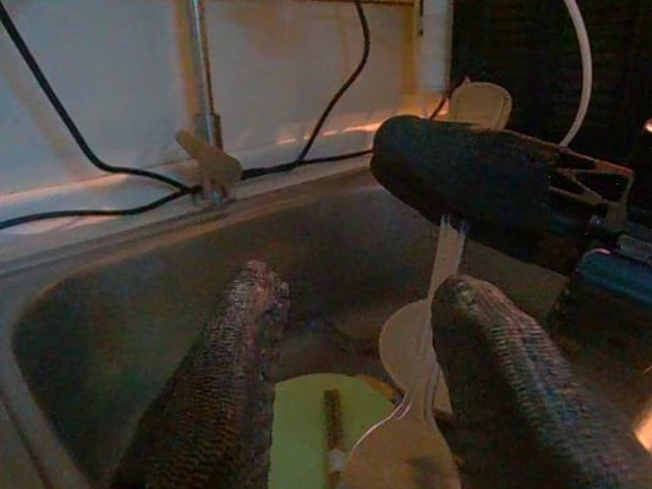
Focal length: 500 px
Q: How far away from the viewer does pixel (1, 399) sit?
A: 24.7 cm
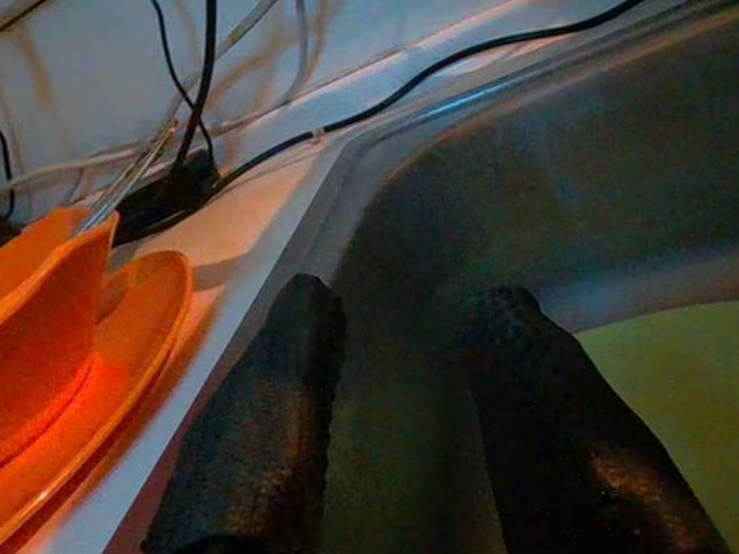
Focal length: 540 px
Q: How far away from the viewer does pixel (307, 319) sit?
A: 8.6 cm
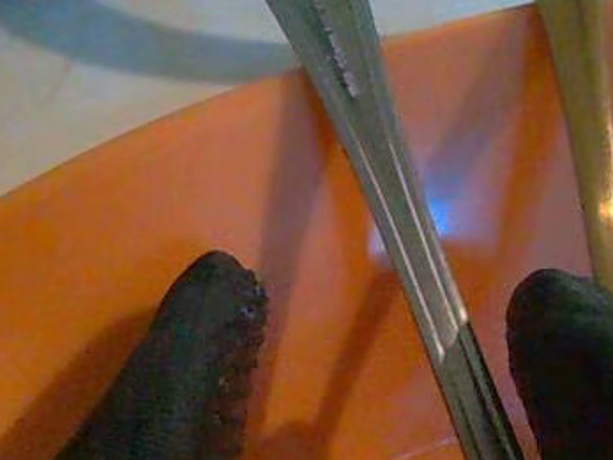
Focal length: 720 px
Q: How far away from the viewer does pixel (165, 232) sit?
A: 10.9 cm
